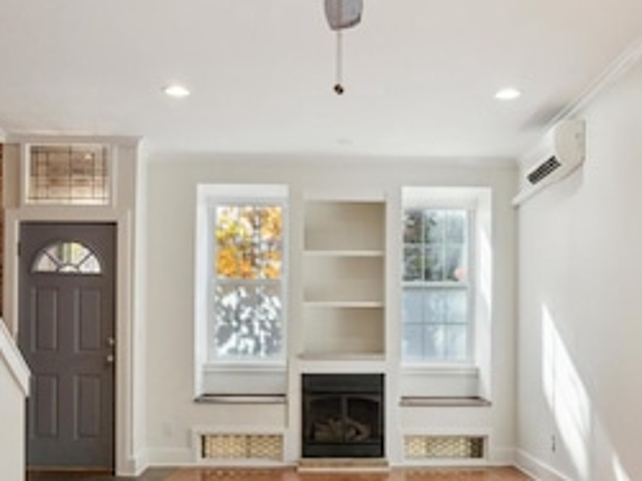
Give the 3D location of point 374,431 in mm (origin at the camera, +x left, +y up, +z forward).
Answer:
(-474, -1689, 5812)

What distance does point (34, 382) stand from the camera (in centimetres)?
557

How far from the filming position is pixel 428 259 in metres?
6.56

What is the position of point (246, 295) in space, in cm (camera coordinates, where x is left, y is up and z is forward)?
(69, -55, 641)

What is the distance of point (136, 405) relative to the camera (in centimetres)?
562

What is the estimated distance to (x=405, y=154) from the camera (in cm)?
607

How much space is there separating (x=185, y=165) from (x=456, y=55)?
9.84 ft

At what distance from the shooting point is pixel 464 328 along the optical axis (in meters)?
6.43

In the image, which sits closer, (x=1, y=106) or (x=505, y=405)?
(x=1, y=106)

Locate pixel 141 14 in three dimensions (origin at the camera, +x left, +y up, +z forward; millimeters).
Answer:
(856, 1055, 3495)

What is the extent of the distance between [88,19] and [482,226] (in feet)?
12.9

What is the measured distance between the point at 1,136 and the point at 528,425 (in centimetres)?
488

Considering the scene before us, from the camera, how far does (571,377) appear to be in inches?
178

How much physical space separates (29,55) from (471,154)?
3.53 m

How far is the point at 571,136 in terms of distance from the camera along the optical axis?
452cm

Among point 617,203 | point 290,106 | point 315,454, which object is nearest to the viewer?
point 617,203

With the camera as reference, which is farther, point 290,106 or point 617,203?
point 290,106

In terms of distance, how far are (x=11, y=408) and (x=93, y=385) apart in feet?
7.28

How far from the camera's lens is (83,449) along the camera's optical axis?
217 inches

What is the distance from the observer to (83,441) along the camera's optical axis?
5.53 m

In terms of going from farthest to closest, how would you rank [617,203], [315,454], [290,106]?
1. [315,454]
2. [290,106]
3. [617,203]

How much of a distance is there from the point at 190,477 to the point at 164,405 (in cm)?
74
